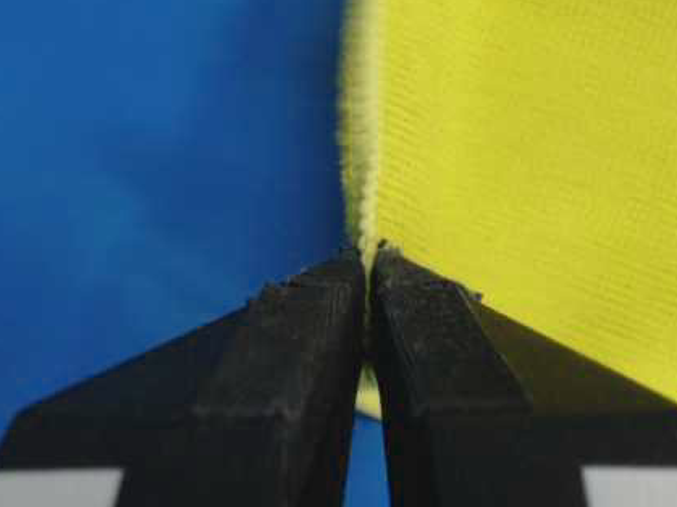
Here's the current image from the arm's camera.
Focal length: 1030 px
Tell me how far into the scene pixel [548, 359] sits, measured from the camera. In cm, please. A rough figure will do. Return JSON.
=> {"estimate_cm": 11}
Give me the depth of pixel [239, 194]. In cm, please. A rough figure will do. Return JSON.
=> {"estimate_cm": 22}
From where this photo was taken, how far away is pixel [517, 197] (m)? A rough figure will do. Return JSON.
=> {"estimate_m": 0.20}
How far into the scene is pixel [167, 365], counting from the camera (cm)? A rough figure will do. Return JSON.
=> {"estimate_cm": 11}
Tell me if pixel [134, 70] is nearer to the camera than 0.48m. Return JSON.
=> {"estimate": true}
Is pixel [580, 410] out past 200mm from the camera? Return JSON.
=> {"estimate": false}
